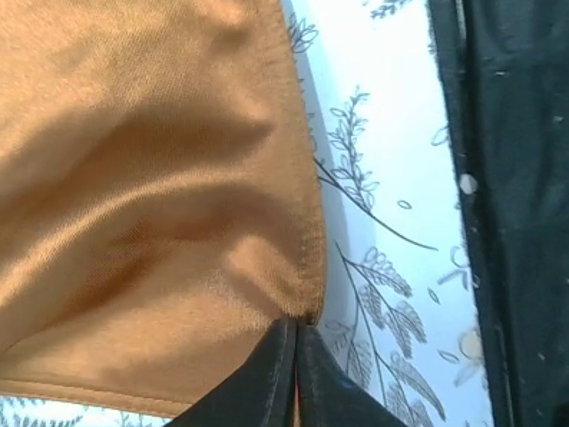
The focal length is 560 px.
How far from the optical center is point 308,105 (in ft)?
0.53

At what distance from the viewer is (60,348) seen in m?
0.17

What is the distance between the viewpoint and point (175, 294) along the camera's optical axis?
166 millimetres

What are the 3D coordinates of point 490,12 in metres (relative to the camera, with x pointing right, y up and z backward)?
(0.055, 0.054, -0.154)

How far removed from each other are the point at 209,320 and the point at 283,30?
83 millimetres

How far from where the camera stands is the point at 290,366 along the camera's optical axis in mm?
108

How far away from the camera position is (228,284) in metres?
0.16

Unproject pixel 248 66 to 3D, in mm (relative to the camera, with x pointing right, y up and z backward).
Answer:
(-9, 39, -155)

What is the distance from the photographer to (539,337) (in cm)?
17.1

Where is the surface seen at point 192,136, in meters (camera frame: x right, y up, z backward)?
(-0.025, 0.021, -0.157)

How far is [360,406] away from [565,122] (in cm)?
11.2

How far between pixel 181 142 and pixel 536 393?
0.14m

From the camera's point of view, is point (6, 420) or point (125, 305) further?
point (6, 420)

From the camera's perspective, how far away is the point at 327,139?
0.16 m

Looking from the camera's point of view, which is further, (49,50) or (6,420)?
(6,420)

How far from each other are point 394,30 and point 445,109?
0.083 ft

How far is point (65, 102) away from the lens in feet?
0.52

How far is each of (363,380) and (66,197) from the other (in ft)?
0.35

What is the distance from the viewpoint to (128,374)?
17.0cm
